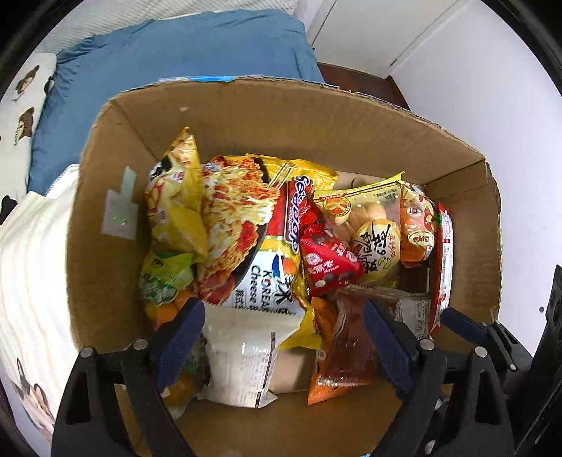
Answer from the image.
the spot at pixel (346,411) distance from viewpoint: 14.3 centimeters
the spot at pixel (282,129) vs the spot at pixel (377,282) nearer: the spot at pixel (282,129)
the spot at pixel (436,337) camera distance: 19.6 centimeters
